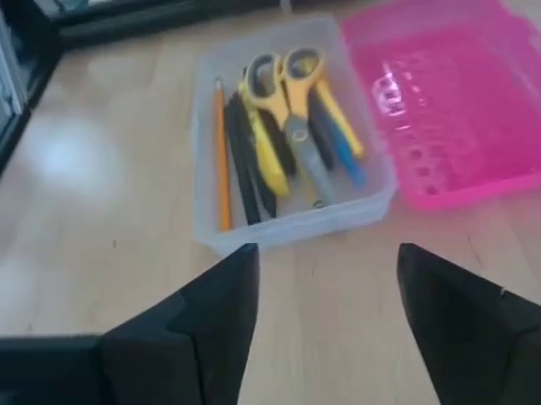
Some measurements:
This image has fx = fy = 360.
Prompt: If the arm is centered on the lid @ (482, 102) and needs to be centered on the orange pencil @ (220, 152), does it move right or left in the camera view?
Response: left

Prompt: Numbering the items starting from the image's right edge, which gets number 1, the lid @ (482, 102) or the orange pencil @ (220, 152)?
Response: the lid

